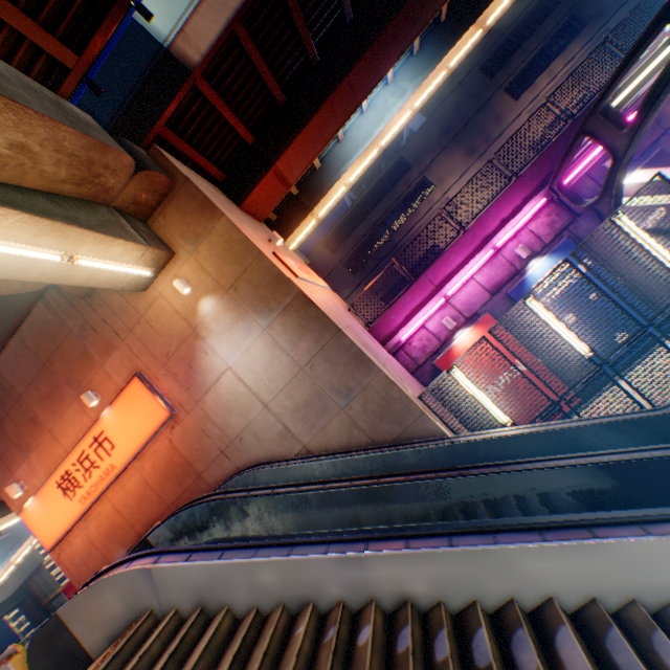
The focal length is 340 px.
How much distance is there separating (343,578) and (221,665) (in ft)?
5.66

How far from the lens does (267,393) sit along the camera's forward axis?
9289 mm

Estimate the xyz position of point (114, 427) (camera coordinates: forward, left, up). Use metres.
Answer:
(10.09, 6.64, -2.79)

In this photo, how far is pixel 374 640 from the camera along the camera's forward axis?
3932 millimetres

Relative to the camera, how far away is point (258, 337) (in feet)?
30.3

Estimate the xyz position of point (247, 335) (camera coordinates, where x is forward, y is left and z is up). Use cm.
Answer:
(930, 243, -1)

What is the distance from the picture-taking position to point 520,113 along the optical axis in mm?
29891

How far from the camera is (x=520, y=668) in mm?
3400

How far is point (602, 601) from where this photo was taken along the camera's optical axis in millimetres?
3906

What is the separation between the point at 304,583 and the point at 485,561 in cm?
241

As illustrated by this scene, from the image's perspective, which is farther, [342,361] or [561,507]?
[342,361]

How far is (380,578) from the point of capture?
440 cm

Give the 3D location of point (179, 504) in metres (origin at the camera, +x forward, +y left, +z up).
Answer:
(10.04, 4.66, -5.07)

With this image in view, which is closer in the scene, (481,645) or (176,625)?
(481,645)

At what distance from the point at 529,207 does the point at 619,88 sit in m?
4.08

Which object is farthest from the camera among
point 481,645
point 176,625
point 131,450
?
point 131,450

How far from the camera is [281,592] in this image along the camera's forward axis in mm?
4691

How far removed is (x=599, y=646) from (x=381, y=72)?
1665 centimetres

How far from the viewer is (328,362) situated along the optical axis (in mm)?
8906

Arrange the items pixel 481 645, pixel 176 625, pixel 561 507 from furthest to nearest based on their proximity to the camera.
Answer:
1. pixel 561 507
2. pixel 176 625
3. pixel 481 645

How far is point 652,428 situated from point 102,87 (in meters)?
16.6

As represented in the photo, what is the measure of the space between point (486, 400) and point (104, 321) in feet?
36.5

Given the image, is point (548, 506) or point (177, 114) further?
point (177, 114)
